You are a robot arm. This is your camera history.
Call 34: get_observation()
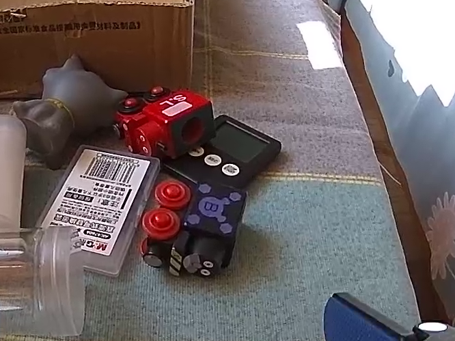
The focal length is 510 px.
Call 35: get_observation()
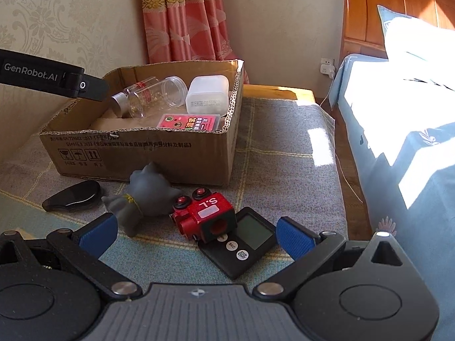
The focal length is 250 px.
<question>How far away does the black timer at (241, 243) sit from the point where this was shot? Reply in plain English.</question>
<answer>Around 22.0 cm.</answer>
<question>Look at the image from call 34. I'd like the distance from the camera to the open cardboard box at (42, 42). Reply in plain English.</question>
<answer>35.3 cm.</answer>
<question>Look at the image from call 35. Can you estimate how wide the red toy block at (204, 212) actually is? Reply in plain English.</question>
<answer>Something like 5.3 cm.</answer>
